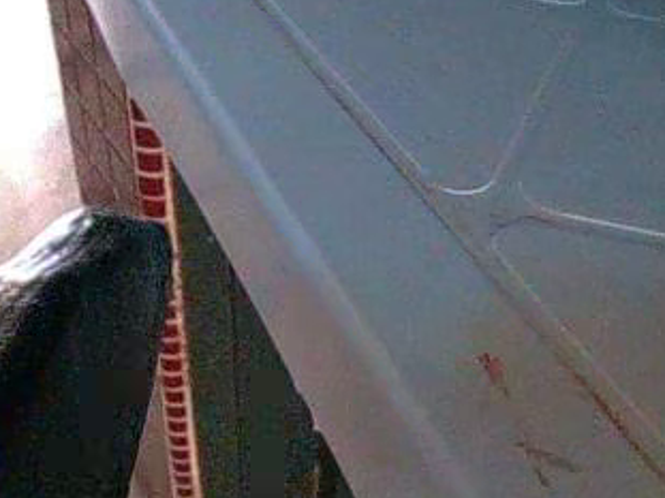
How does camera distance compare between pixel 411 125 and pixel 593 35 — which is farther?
pixel 593 35

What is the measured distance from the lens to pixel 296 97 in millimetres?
205

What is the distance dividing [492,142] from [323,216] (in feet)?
0.160

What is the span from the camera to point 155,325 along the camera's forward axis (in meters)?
0.105

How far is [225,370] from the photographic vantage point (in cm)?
68.1

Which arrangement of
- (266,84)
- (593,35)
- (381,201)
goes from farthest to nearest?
(593,35)
(266,84)
(381,201)

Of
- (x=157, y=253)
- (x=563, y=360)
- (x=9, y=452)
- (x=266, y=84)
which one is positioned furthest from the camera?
(x=266, y=84)

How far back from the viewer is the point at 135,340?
0.316 ft

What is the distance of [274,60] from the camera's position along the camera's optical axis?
0.218 meters

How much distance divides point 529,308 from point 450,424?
0.102 feet

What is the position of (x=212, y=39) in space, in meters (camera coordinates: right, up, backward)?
(-0.031, 0.054, -0.224)

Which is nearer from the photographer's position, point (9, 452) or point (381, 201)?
point (9, 452)

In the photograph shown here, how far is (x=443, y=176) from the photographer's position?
0.185 meters

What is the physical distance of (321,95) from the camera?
20.7cm

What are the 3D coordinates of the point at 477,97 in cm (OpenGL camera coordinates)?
(3.6, 3.7, -21.0)

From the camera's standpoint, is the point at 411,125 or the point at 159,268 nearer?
the point at 159,268

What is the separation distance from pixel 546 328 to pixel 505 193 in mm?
40

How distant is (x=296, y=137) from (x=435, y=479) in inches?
3.51

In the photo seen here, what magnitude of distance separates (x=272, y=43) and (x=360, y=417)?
0.371 feet

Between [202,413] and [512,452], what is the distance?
0.597m

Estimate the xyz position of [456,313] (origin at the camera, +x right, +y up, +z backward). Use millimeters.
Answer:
(22, -11, -152)

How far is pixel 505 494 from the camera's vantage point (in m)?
0.124

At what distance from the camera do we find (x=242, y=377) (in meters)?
0.696
